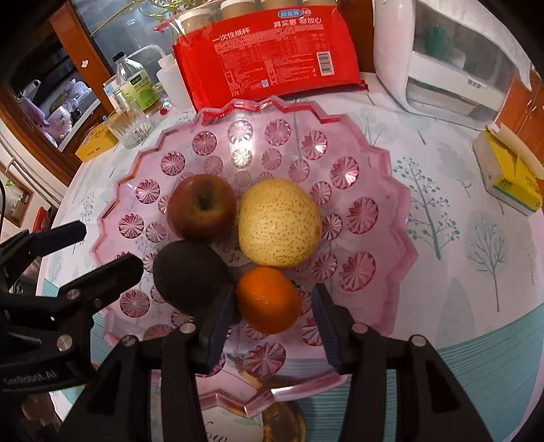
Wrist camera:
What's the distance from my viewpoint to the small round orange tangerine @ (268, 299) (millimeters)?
About 110 millimeters
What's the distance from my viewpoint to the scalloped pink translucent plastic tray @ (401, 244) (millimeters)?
About 109 millimeters
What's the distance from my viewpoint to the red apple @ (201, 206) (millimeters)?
About 161 millimeters
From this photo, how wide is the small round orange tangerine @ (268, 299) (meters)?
About 0.036 meters
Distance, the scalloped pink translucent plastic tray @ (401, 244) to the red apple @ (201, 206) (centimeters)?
About 14.8 centimeters
